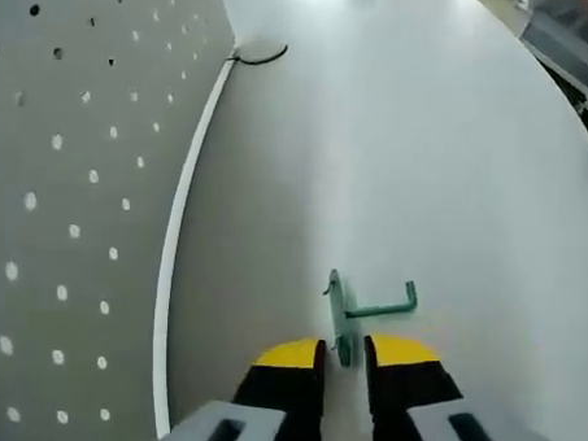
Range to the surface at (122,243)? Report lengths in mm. 119 millimetres
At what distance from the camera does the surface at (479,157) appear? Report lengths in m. 0.149 metres
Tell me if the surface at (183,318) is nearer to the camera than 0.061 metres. no
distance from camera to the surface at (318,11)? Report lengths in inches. 11.0 inches
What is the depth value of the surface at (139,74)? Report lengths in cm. 12.0 centimetres
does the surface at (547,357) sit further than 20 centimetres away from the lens no
